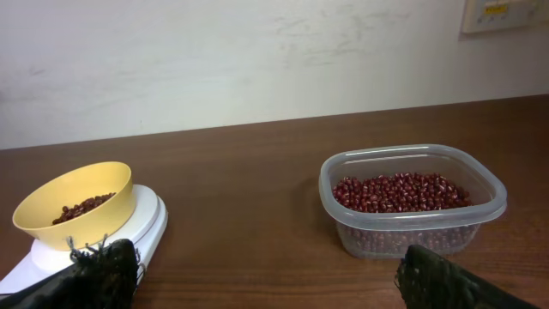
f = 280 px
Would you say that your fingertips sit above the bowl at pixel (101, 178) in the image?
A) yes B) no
B)
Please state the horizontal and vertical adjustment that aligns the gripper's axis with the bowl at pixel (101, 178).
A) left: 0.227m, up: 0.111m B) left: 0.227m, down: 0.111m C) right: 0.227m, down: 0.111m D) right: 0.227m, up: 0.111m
B)
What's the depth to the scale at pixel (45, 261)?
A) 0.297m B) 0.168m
A)
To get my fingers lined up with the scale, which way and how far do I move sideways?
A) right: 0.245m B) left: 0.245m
B)
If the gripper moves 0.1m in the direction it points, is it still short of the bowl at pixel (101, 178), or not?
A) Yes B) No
A)
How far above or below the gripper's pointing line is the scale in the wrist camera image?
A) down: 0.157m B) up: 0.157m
A)
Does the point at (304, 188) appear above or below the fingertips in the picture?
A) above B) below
A)
